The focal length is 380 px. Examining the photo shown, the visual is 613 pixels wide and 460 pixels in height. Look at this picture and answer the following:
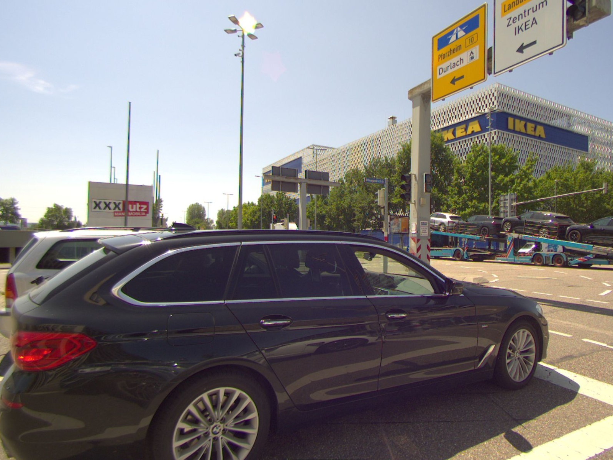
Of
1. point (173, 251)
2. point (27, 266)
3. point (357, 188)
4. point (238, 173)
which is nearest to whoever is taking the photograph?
point (173, 251)

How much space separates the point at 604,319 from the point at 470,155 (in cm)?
5456

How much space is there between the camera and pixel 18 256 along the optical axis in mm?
4386

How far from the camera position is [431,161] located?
60.6 meters

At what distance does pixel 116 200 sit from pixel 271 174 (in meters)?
15.8

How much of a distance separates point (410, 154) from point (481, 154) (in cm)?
4821

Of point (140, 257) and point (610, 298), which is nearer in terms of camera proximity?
point (140, 257)

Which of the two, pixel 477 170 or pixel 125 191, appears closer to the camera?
pixel 125 191

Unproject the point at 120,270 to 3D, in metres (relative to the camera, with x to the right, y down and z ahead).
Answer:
(-1.05, 0.22, 2.20)

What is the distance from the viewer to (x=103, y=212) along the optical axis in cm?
3375

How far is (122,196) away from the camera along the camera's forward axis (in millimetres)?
34333

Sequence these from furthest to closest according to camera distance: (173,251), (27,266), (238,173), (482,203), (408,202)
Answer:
(482,203) → (238,173) → (408,202) → (27,266) → (173,251)

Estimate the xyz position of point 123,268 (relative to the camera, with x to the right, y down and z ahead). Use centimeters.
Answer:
(-103, 21, 221)

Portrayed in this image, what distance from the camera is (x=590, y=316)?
6.58 m

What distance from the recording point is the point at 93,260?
2138 mm

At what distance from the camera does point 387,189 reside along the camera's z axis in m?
69.8

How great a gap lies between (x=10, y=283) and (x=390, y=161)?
242 feet

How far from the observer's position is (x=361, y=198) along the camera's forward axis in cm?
7251

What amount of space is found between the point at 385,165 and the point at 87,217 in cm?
5491

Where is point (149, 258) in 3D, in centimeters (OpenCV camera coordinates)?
(-92, 16, 228)

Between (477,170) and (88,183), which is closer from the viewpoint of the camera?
(88,183)

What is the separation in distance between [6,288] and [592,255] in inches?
950

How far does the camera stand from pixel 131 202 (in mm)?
34529
